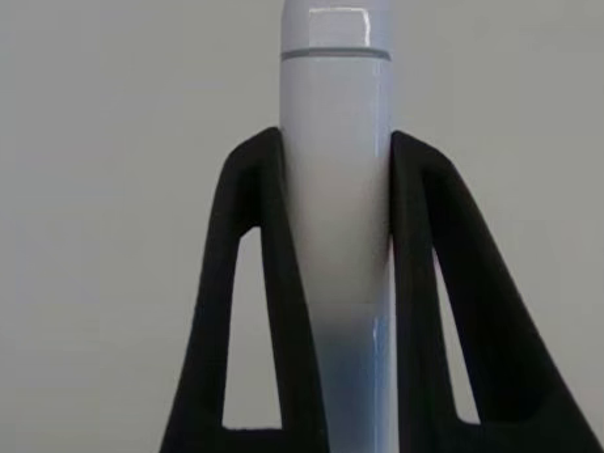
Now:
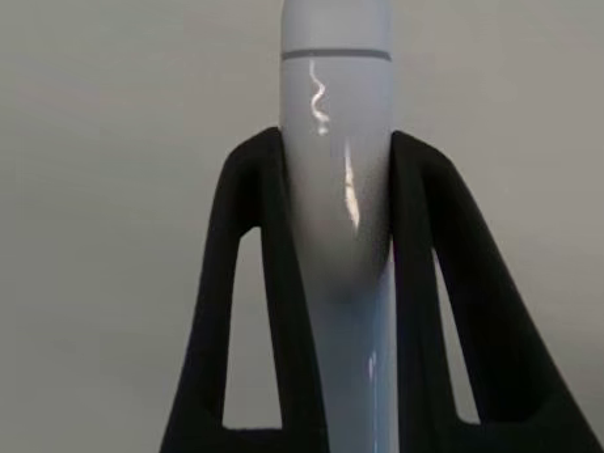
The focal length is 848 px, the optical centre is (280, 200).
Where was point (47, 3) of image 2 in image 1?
out of view
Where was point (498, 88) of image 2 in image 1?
[2, 338]
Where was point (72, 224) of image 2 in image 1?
out of view
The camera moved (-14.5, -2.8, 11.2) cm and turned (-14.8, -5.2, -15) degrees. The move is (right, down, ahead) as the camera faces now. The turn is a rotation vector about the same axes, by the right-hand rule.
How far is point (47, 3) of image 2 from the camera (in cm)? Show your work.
Match in image 1: out of view, so can't triangulate
Depth ≈ 26.6 cm
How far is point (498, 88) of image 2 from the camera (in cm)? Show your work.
Match in image 1: (2, 338)
Lens distortion: small
Without the rotation = (2, 338) rotated by (14.8, 5.2, 15) degrees = (87, 54)
Disparity in x = 87 − 498 = -411 px
Pixels from centre = 87 − 280 = -193 px
Depth = (focal length × move right − pixels from centre × move ahead) ÷ disparity = (848 × (-14.5) − (-193) × 11.2) ÷ (-411) = (-12296 − (-2161.6)) ÷ (-411) = -10134.4 ÷ (-411) = 24.7 cm
